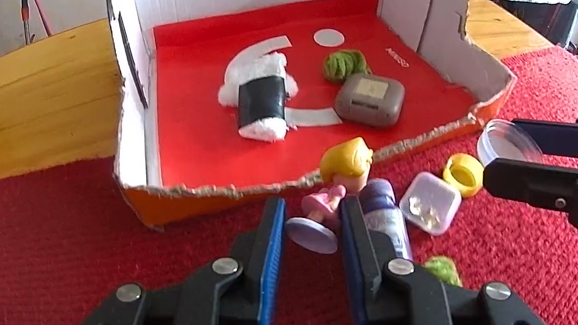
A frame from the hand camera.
Does the grey case @ x=370, y=101 fit in 76 millimeters of space side to side?
=> yep
Which is further off, the grey case @ x=370, y=101 or the wooden table @ x=38, y=86?
=> the wooden table
Estimate the distance between the camera and the purple bottle @ x=385, y=217.
=> 160 millimeters
Which lies at the greater depth: the green yarn ball @ x=343, y=65 or the sushi-shaped plush @ x=259, y=96?
=> the green yarn ball
Determine whether the small doll @ x=344, y=167 or the yellow cap @ x=462, y=175 is closer to the camera.
=> the small doll
Not the pixel distance, the real one: how far is the yellow cap @ x=462, y=175 from the purple bottle @ x=385, y=217?
=> 86 millimeters
